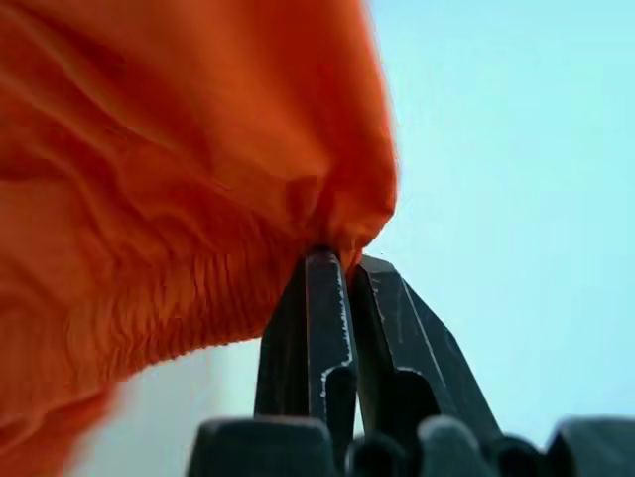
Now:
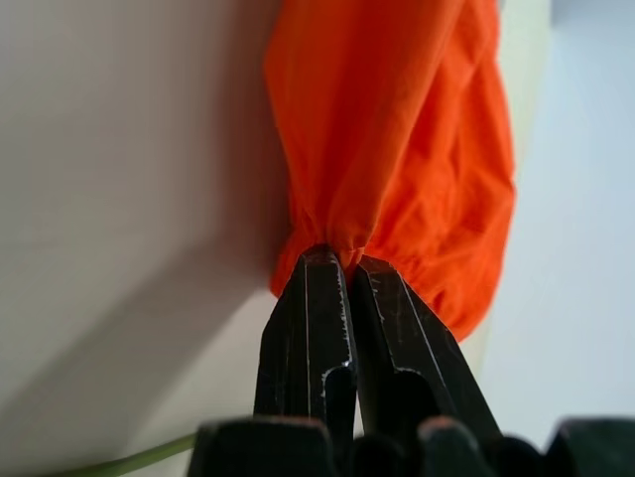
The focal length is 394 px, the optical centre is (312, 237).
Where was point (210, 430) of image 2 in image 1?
on the gripper
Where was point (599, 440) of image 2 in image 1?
on the gripper
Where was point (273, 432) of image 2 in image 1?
on the gripper
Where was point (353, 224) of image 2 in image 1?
moved
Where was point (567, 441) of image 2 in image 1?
on the gripper
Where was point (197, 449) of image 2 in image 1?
on the gripper
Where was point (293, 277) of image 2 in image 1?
on the gripper
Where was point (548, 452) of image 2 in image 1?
on the gripper
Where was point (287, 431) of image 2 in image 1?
on the gripper
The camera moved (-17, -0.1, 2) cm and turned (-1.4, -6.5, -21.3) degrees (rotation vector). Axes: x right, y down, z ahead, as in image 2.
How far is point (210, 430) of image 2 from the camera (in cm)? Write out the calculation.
Match in image 1: it moves with the camera, so can't triangulate
Depth by eye ≈ 4.7 cm
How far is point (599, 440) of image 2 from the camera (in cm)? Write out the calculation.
Match in image 1: it moves with the camera, so can't triangulate
Depth by eye ≈ 4.7 cm
